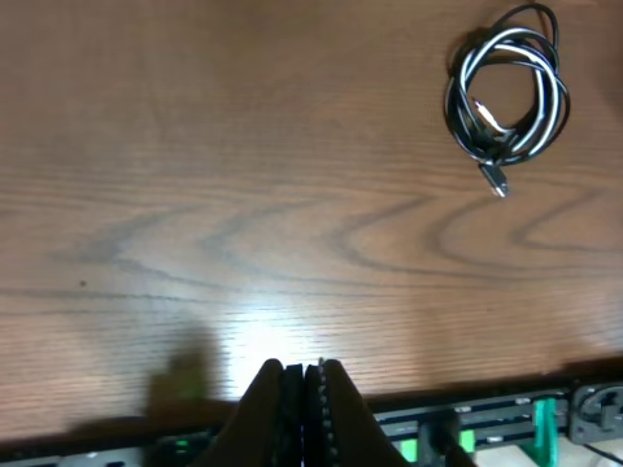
the coil near (x=508, y=97) z-depth ... 405 mm
point (x=552, y=193) depth (from camera) ... 434 mm
less depth (point (x=602, y=193) vs point (x=43, y=334)) ... point (x=43, y=334)
farther object (point (x=112, y=86) | point (x=191, y=372)) ... point (x=191, y=372)
measured distance the coil near (x=508, y=97) to point (x=123, y=20) ... 346 mm
point (x=347, y=126) distance to camera ... 377 mm
